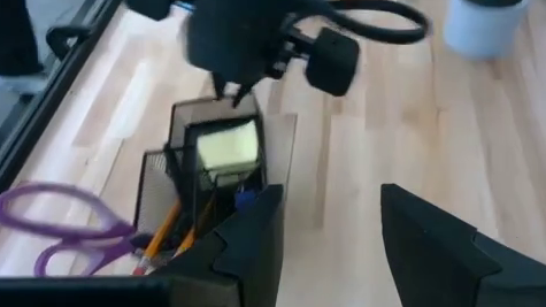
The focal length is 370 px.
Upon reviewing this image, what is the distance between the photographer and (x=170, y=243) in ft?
1.069

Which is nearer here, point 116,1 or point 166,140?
point 166,140

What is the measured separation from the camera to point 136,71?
0.581 m

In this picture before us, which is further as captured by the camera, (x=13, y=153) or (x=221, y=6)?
(x=13, y=153)

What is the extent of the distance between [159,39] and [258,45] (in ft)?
1.452

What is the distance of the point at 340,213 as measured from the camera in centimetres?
40.4

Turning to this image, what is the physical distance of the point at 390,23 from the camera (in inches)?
21.58

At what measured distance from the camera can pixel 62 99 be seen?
573mm

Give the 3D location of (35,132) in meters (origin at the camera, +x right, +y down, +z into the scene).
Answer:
(-0.327, -0.029, 0.533)

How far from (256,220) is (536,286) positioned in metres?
0.052

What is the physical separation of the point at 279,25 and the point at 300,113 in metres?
0.266

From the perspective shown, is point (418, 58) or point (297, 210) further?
point (418, 58)

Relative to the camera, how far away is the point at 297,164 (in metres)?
0.446

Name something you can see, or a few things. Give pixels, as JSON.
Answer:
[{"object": "organizer", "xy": [163, 160]}]

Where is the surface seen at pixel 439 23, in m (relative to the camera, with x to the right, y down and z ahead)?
(0.251, -0.195, 0.533)

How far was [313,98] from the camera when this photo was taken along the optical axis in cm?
49.6

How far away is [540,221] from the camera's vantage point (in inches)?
14.21

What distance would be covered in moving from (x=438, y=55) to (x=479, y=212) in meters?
0.233
